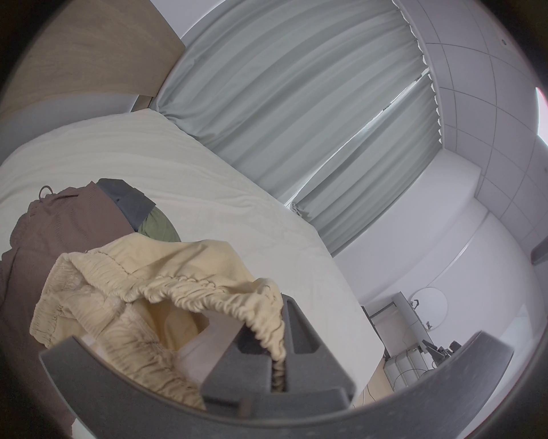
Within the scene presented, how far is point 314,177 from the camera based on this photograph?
1387 millimetres

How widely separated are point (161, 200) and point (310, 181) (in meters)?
1.288

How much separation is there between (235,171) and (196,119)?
48.5 cm

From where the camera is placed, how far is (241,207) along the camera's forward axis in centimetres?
71.0

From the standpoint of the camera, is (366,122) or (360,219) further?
(360,219)

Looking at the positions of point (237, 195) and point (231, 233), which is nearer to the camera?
point (231, 233)

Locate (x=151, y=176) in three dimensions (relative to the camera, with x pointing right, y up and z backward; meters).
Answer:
(-0.383, 0.135, -0.374)

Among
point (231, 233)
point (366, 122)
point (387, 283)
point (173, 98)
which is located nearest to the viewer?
point (231, 233)

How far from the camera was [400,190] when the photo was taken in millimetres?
1730

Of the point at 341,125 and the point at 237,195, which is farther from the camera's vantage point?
the point at 341,125

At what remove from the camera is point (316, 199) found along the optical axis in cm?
152.3

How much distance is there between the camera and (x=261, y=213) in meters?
0.861

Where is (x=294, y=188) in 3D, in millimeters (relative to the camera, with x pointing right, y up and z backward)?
(206, 305, -1410)

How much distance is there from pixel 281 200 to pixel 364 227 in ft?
4.631

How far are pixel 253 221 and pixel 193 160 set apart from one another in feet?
1.475

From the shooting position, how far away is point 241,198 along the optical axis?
2.618 feet

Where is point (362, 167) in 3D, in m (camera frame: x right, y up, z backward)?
(0.935, 0.548, -1.366)

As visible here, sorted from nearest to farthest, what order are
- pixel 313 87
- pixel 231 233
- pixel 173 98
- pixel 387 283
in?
1. pixel 231 233
2. pixel 173 98
3. pixel 313 87
4. pixel 387 283

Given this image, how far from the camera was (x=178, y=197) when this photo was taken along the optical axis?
41.7 centimetres

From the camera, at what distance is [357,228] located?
6.463 ft

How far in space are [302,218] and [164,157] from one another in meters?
1.423

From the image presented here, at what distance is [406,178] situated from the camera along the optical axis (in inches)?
63.64

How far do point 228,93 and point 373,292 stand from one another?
2775 mm
